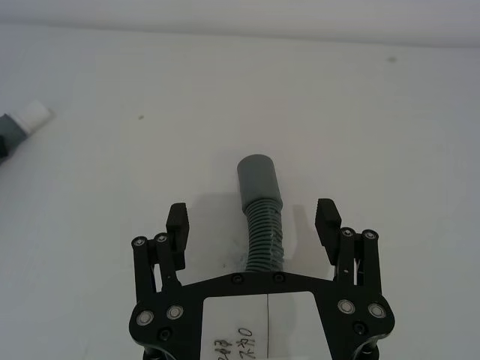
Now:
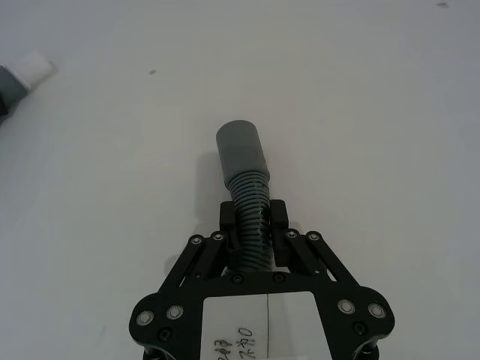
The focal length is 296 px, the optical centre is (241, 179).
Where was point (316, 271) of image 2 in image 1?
on the gripper
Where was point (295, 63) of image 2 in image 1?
[267, 108]
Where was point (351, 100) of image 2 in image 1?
[315, 139]
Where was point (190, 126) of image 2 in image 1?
[173, 164]
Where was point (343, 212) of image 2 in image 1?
[309, 236]
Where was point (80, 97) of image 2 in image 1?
[75, 139]
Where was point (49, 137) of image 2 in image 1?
[45, 175]
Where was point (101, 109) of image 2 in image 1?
[94, 149]
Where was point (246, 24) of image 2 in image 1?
[224, 76]
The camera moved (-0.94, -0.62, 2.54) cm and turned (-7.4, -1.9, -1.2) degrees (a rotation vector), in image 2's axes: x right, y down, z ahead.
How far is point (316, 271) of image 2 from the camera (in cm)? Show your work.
Match in image 1: it moves with the camera, so can't triangulate
Depth: about 12.6 cm
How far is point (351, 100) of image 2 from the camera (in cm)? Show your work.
Match in image 1: (315, 139)
Lens distortion: small
Corrected for the turn = (315, 139) rotated by (7.4, 1.9, 1.2) degrees = (329, 100)
Disparity in x = 329 - 351 = -22 px
Pixels from centre = 329 - 241 = 88 px
Depth = (focal length * move right - pixels from centre * move ahead) / disparity = (296 * (-0.94) - 88 * 2.54) / (-22) = (-278.24 - 223.52) / (-22) = -501.76 / (-22) = 22.8 cm
